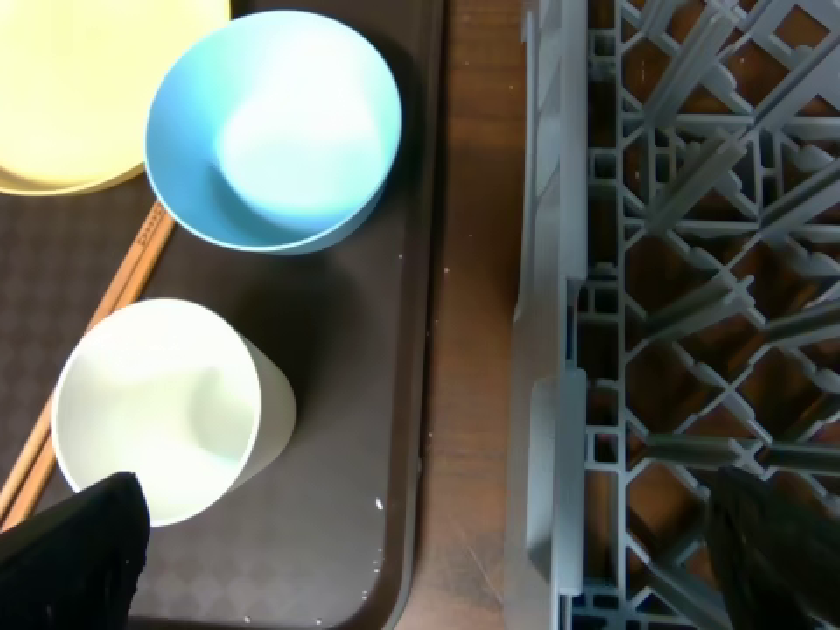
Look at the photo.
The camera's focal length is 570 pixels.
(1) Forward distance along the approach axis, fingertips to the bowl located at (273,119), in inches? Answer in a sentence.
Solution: Looking down the gripper's axis, the fingertips are behind the bowl located at (273,119) by 9.5 in.
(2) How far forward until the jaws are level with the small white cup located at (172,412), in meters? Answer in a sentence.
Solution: For the fingertips to be even with the small white cup located at (172,412), the arm must advance 0.137 m.
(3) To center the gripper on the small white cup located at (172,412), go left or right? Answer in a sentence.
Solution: With respect to the fingers, the small white cup located at (172,412) is located on the left.
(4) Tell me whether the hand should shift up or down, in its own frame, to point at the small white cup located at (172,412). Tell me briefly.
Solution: Move the gripper down.
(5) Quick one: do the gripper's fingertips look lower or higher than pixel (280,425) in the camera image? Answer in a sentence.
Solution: The gripper's fingertips are lower in the camera image.
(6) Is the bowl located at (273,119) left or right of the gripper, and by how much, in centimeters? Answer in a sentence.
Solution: The horizontal offset in the image from the tool tip to the bowl located at (273,119) is 7.6 cm to the left.
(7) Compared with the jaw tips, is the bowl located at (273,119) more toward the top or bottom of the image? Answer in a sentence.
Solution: The bowl located at (273,119) is nearer the top of the image than the jaw tips.
